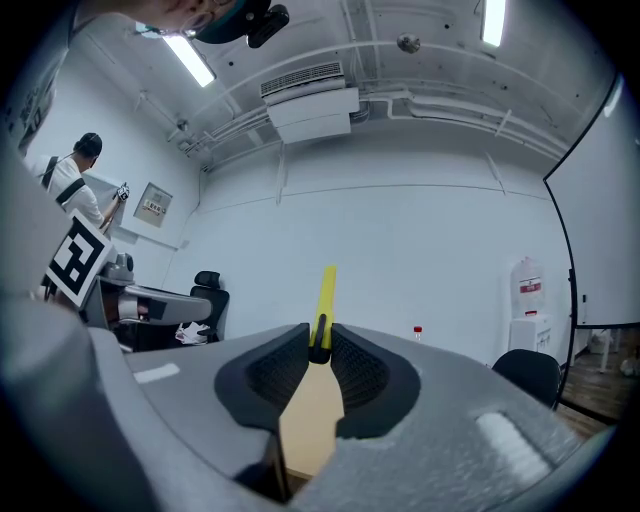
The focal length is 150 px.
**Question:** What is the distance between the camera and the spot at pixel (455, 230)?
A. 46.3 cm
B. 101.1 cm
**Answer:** B.

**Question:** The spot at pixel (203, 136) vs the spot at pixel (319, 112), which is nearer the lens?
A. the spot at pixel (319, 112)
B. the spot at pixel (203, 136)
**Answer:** A.

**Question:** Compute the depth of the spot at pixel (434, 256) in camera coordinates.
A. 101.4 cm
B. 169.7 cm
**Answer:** A.

